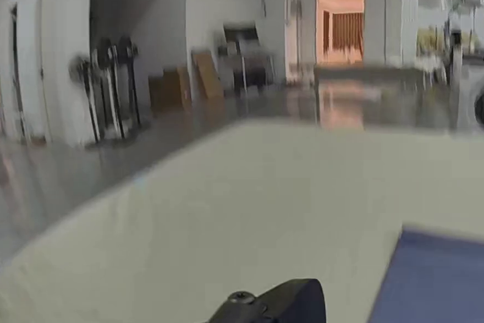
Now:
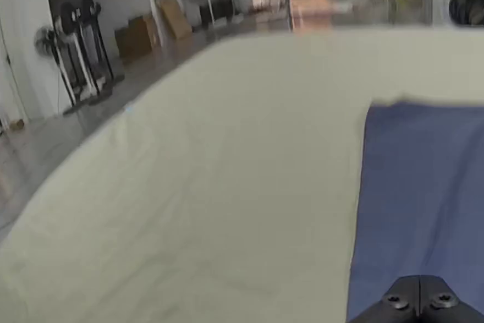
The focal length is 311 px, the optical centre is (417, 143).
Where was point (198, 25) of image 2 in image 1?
[230, 89]
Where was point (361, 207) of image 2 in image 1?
out of view
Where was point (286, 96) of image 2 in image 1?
[299, 208]
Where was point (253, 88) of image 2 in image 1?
[266, 191]
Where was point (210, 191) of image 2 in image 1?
[205, 314]
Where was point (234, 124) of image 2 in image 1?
[240, 233]
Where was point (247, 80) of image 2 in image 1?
[262, 179]
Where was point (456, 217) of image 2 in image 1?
out of view
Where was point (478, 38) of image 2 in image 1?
out of view
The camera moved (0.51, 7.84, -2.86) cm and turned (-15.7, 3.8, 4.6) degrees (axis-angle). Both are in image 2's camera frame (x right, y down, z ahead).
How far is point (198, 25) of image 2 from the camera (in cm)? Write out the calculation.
Same point in image 1: (230, 89)
Lens distortion: too large to triangulate
Depth by eye ≈ 457.3 cm
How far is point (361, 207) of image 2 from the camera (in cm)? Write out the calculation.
Same point in image 1: out of view, so can't triangulate
Depth by eye ≈ 32.0 cm
